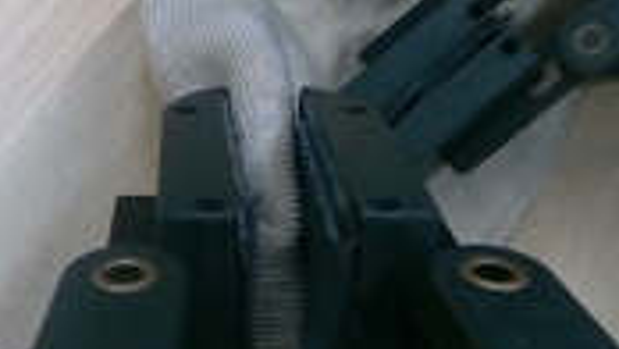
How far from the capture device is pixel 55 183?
14.0 cm

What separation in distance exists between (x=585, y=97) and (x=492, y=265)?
122 mm

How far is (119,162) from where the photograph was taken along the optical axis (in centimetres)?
14.6

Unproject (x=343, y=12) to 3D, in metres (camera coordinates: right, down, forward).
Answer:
(0.007, -0.035, 0.168)

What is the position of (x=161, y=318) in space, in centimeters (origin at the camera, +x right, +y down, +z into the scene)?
(-1.3, 1.2, 6.6)

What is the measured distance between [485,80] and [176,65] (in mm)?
51

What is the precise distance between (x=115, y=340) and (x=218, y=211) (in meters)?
0.02

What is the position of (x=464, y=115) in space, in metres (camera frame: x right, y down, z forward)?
(0.025, -0.010, 0.131)

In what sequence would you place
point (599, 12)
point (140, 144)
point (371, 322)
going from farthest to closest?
1. point (140, 144)
2. point (599, 12)
3. point (371, 322)

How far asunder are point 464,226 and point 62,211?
0.261 feet

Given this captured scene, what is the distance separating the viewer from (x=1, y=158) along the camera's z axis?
5.49 inches

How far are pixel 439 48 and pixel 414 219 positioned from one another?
0.06 m

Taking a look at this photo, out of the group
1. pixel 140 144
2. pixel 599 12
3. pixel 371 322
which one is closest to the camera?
pixel 371 322

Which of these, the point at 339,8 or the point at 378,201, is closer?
the point at 378,201

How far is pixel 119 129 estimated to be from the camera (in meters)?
0.15

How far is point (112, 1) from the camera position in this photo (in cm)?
16.5

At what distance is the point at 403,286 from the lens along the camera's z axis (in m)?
0.08

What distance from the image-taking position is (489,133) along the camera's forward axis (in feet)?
0.45

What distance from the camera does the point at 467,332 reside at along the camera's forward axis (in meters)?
0.07

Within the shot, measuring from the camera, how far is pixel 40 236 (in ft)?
0.44

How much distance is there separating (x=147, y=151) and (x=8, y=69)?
33mm

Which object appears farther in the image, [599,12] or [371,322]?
[599,12]
